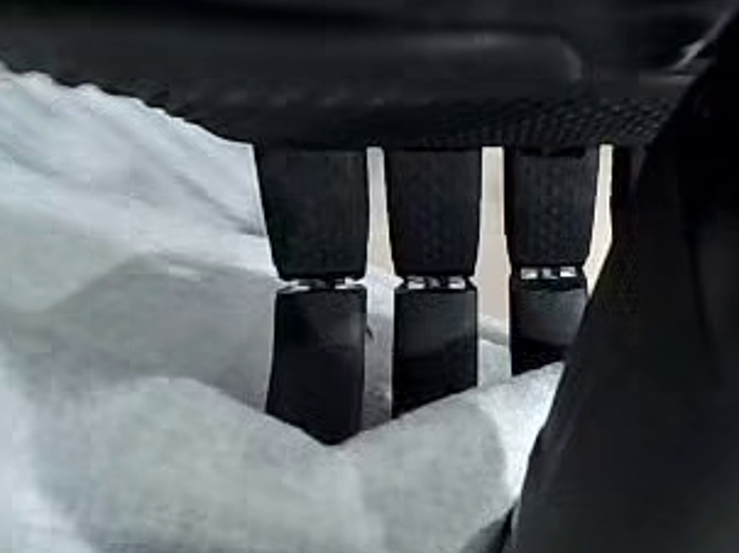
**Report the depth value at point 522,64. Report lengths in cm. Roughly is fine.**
7

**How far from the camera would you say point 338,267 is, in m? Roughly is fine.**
0.13

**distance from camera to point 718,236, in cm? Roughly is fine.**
6

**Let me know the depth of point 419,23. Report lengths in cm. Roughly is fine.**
6

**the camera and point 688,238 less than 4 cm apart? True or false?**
False.

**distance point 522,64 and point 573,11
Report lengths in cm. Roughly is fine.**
1

